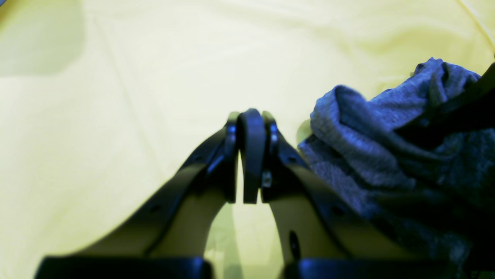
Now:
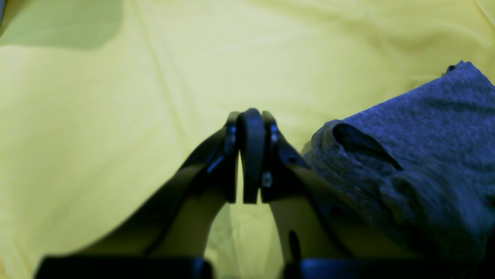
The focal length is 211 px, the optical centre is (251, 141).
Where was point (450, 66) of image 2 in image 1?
[419, 65]
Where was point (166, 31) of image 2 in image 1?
[133, 48]
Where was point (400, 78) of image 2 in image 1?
[369, 80]
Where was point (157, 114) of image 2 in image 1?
[127, 133]
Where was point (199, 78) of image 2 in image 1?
[169, 94]
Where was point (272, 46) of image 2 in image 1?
[241, 56]
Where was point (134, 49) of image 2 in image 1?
[102, 68]
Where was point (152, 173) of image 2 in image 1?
[126, 193]
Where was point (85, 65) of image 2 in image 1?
[52, 88]
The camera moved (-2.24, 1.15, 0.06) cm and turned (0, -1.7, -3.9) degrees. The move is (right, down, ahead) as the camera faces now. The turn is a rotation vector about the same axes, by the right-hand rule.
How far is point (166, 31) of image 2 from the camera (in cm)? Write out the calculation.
Same point in image 1: (133, 48)
Lens distortion: small
Corrected for the turn = (133, 48) rotated by (0, 1.7, 3.9) degrees = (148, 42)
Shift in x = 148 - 166 = -18 px
Pixels from centre = 148 - 251 = -103 px
Depth = (focal length × move right - pixels from centre × move ahead) / shift = (211 × (-2.24) - (-103) × 0.06) / (-18) = (-472.64 - (-6.18)) / (-18) = -466.46 / (-18) = 25.9 cm
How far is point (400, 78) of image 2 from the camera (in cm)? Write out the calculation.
Same point in image 1: (369, 80)
Lens distortion: small
Corrected for the turn = (369, 80) rotated by (0, 1.7, 3.9) degrees = (381, 87)
Shift in x = 381 - 400 = -19 px
Pixels from centre = 381 - 251 = 130 px
Depth = (focal length × move right - pixels from centre × move ahead) / shift = (211 × (-2.24) - 130 × 0.06) / (-19) = (-472.64 - 7.8) / (-19) = -480.44 / (-19) = 25.3 cm
